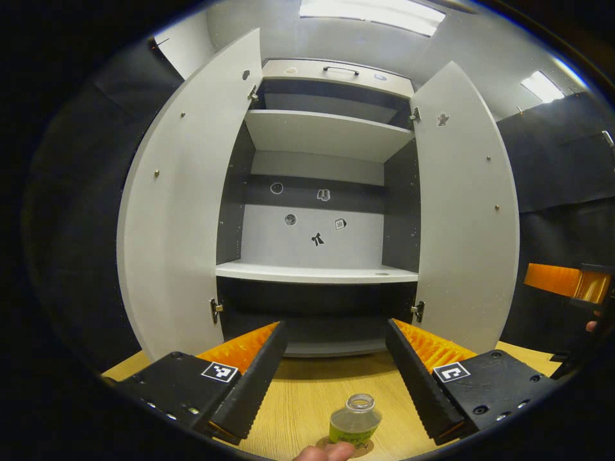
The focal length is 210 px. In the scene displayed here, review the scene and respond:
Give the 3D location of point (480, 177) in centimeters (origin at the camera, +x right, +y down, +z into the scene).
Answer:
(27.1, -10.0, 23.1)

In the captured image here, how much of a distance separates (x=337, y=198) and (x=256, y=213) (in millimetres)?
268

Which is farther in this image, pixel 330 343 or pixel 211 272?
pixel 330 343

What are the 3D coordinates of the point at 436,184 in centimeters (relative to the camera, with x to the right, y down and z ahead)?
(26.5, -11.3, 35.4)

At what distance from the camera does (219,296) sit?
0.375 metres

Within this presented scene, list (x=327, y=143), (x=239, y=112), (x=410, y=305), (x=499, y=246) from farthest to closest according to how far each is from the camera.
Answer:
(x=327, y=143)
(x=410, y=305)
(x=239, y=112)
(x=499, y=246)

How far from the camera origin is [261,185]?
0.643 m

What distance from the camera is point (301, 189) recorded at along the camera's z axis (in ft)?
2.122

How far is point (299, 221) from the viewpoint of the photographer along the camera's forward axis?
64.5cm

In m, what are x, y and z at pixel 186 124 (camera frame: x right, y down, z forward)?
(-0.155, -0.144, 0.185)

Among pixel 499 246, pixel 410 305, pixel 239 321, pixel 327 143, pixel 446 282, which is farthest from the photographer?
pixel 327 143

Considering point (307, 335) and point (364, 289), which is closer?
point (307, 335)

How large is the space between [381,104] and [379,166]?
0.829 feet

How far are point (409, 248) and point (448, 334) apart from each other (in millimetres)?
270

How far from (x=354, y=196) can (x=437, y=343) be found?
1.986ft

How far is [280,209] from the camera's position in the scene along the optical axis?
2.112ft

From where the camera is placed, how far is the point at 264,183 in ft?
2.114

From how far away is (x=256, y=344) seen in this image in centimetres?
11.4

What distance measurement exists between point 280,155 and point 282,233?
0.296 m

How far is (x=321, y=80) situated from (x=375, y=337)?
32.24 inches

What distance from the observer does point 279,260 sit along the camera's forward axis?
0.640 metres

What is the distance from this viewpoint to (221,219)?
0.422 metres

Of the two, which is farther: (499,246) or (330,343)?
(330,343)
